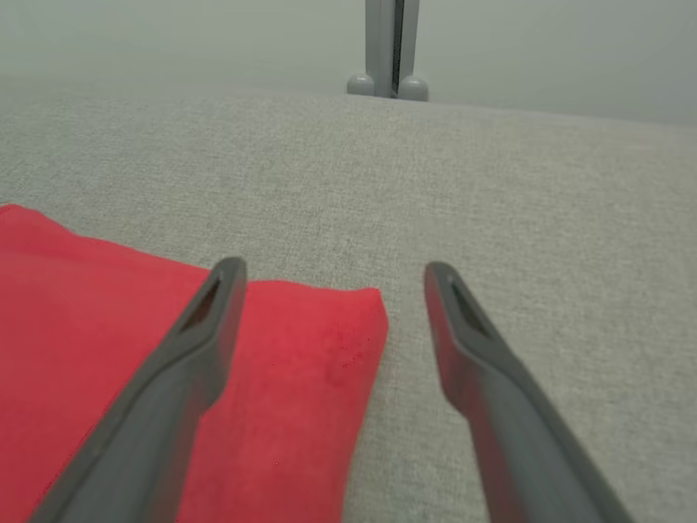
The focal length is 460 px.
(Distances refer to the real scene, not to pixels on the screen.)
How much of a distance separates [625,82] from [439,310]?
23.22 inches

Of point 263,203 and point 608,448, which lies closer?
point 608,448

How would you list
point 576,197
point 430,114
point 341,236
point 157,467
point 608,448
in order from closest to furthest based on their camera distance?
point 157,467, point 608,448, point 341,236, point 576,197, point 430,114

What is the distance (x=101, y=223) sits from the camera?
230 millimetres

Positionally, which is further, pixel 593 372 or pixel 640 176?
pixel 640 176

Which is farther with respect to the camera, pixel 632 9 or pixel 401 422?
pixel 632 9

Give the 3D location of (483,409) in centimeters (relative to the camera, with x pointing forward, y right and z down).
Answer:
(7.6, 2.2, 2.4)

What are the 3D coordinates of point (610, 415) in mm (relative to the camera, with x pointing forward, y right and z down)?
(159, 91, 54)

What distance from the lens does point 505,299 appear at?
19.3 cm

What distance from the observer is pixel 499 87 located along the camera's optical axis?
0.584 metres

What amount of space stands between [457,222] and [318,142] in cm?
10.9

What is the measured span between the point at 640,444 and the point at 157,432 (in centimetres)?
15.7

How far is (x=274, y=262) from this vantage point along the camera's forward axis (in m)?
0.208

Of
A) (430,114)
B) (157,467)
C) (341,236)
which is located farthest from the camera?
(430,114)

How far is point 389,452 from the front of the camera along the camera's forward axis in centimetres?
15.2

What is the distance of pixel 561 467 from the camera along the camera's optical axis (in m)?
0.063

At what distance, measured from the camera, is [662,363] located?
6.80 inches

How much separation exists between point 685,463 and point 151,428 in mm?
168

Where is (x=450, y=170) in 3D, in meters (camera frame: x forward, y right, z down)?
(0.259, 0.058, -0.053)

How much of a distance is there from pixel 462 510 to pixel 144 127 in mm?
292

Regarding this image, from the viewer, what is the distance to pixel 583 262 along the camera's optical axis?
0.679 ft

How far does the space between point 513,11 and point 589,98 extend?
0.150 m

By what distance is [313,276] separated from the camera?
0.202 meters
